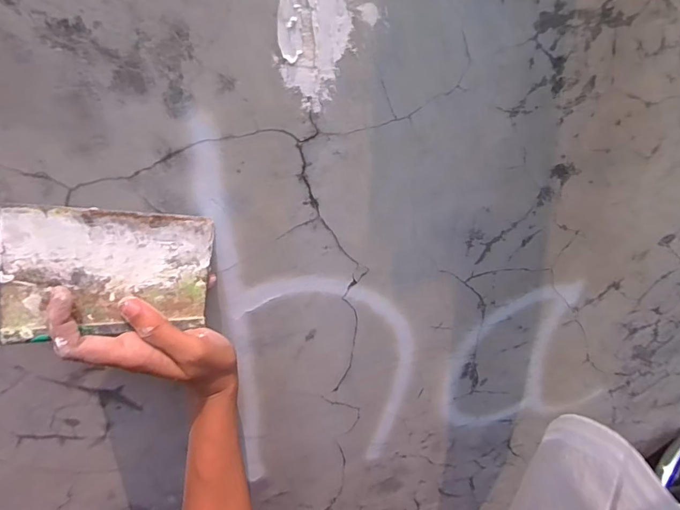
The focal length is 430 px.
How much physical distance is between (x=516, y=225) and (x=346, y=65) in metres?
0.207

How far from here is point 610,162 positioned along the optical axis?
0.346 metres

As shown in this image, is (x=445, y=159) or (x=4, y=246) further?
(x=445, y=159)

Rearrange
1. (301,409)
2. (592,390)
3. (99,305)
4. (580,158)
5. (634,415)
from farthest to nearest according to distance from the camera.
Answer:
(634,415)
(592,390)
(301,409)
(580,158)
(99,305)

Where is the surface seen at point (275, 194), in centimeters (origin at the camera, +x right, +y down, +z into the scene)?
(-4.6, -4.4, 32.0)

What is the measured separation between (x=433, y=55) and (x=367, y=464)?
49.5 centimetres

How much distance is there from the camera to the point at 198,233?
0.321m

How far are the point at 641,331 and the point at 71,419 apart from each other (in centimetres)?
62.9

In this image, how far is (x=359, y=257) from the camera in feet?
1.199

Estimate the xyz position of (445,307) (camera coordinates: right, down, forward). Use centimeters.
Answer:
(10.6, 5.3, 42.0)

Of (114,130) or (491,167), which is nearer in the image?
(114,130)

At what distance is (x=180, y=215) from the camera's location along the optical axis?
0.314 m

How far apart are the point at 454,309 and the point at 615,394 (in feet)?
1.172

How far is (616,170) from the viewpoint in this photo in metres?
0.351

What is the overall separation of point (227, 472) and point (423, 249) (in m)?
0.246

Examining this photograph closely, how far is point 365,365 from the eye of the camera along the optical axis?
446mm

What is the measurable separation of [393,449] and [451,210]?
1.153 feet

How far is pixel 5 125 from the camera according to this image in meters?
0.267

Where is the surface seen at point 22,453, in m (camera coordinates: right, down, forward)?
(-0.286, 0.181, 0.423)

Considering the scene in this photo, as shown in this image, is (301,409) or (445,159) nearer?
(445,159)

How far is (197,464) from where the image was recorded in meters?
0.356

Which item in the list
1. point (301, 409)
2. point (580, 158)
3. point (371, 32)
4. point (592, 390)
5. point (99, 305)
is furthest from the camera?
point (592, 390)

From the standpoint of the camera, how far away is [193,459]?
0.360 m
